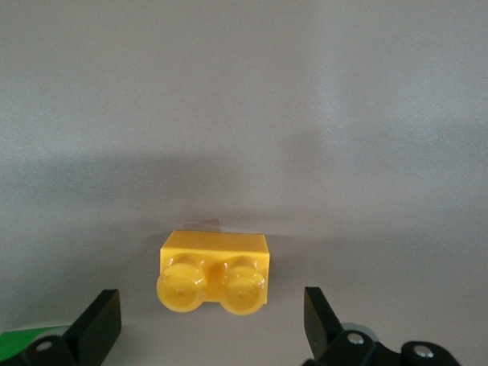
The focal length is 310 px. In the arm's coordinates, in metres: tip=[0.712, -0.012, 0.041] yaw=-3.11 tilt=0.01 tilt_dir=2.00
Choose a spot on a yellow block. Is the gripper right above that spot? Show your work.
Yellow block: pixel (215, 270)
Where the gripper would land: (214, 285)
Offset right in the picture ≈ 0.000 m
Offset up in the picture ≈ 0.006 m
Picture right, in the arm's axes = (cos(yaw), sin(yaw)) = (cos(-3.11), sin(-3.11)) = (-1.000, -0.032)
Picture up, in the arm's axes = (-sin(yaw), cos(yaw)) = (0.032, -1.000)
Move = offset right × picture right + offset up × picture up = 0.000 × (-1.000, -0.032) + 0.006 × (0.032, -1.000) = (0.000, -0.006) m
New position = tip + move = (0.712, -0.012) + (0.000, -0.006) = (0.712, -0.018) m
Length of the move = √(0.000² + (-0.006)²) = 0.006 m
Lined up (within 0.02 m)? 0.006 < 0.02, so yes
